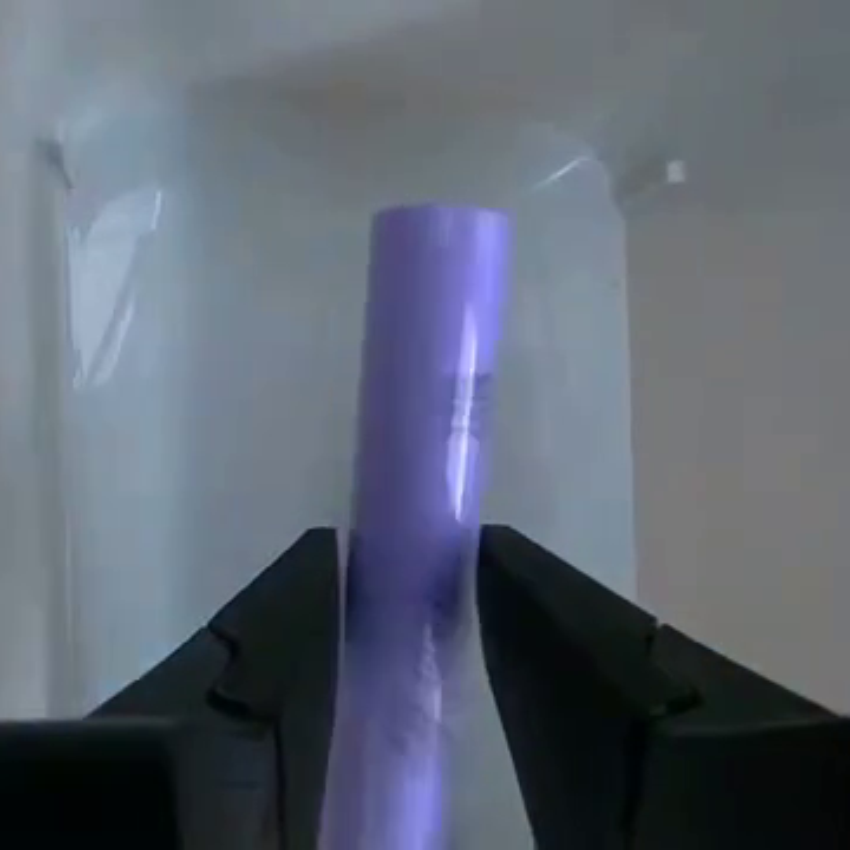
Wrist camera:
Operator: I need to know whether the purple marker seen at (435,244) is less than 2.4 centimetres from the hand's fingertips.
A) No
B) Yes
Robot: A) No
